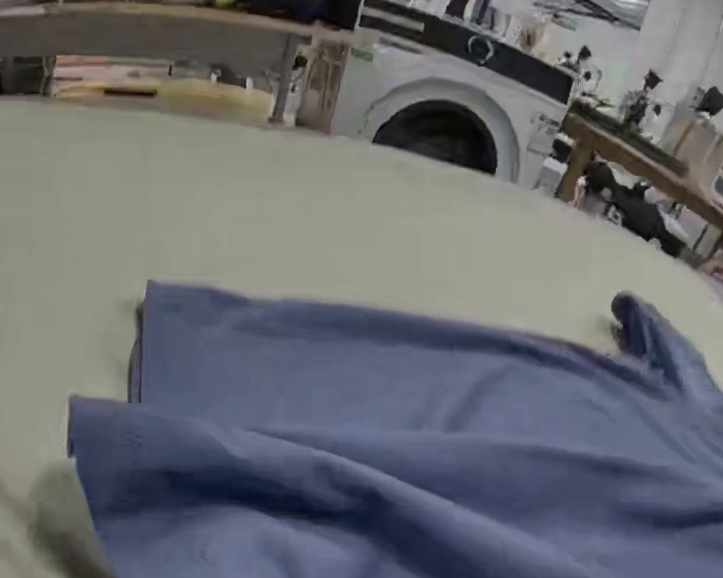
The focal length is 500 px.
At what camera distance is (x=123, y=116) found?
71.3 centimetres

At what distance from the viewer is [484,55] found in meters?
1.181

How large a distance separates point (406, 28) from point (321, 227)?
2.801ft

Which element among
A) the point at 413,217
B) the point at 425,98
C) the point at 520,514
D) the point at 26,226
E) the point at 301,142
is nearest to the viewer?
the point at 520,514

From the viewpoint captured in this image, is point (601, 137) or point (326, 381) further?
point (601, 137)

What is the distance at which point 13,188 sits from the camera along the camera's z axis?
40.0cm

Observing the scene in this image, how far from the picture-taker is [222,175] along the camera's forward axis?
1.817 feet

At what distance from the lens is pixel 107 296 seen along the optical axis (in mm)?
296

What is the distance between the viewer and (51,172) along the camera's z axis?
17.89 inches

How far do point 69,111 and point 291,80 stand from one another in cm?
60.2

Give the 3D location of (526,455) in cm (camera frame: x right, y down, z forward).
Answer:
(8.8, 8.0, 24.8)

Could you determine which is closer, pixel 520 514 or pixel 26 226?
pixel 520 514

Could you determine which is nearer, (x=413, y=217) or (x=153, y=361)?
(x=153, y=361)

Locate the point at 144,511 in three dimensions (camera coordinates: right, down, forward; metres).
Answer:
(-0.075, 0.077, 0.152)

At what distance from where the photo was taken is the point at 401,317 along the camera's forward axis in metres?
0.351

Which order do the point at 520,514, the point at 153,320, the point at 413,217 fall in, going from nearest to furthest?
the point at 520,514 < the point at 153,320 < the point at 413,217

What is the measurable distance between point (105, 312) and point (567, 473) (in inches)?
11.14

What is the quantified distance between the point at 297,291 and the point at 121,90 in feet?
4.734

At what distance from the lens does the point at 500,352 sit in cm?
37.7

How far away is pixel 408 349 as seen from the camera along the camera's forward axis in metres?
0.338

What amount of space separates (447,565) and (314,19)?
111.7 cm

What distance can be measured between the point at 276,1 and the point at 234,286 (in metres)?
0.883

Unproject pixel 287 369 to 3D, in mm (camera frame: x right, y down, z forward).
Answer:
(-38, 42, 259)
